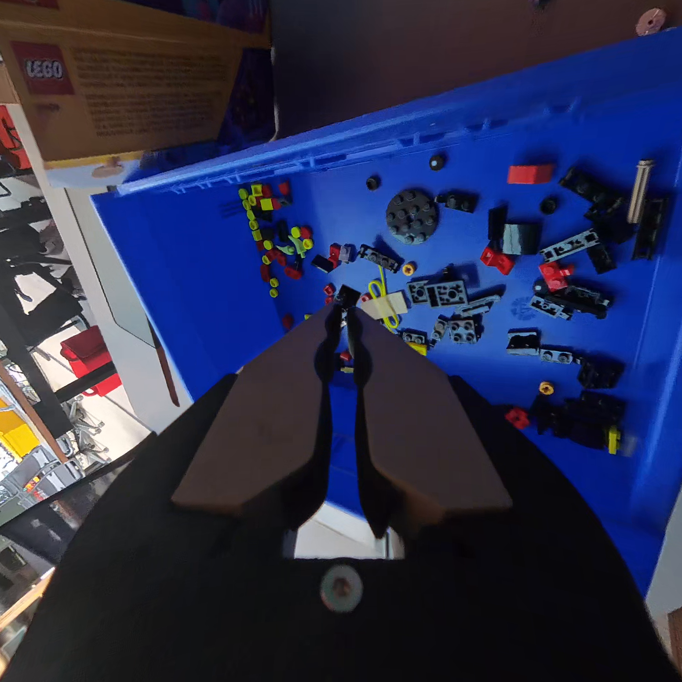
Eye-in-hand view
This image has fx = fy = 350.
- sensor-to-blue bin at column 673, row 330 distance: 139 mm
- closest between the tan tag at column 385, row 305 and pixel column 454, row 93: pixel column 454, row 93
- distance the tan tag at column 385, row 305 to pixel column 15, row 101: 241 mm
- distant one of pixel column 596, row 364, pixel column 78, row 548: pixel column 596, row 364
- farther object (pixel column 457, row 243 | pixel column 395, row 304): pixel column 395, row 304
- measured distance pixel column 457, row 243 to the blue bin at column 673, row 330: 107 mm
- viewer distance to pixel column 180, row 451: 74 mm
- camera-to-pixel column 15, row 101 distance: 195 mm
